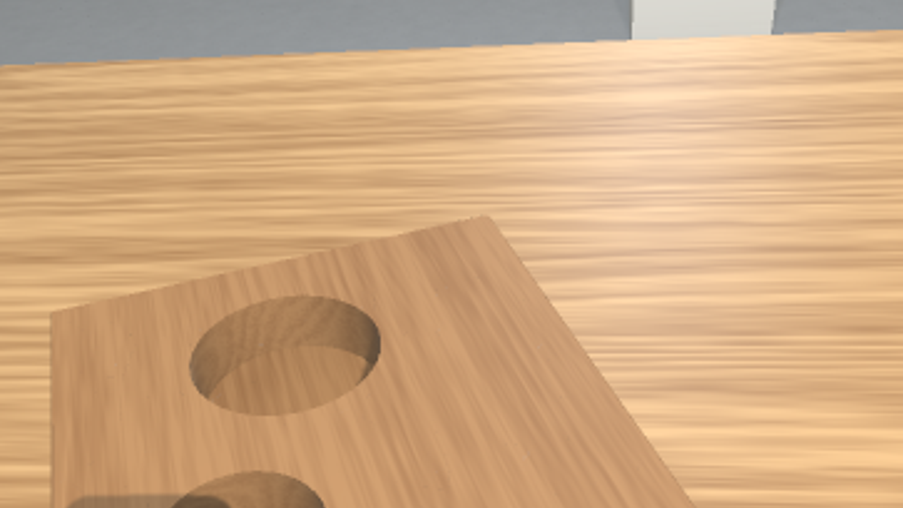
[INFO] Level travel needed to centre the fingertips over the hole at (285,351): 0.101 meters
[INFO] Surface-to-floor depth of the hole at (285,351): 0.015 meters
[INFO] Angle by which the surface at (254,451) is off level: 0 deg
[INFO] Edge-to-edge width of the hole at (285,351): 0.042 meters
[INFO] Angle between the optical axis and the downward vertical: 57 deg
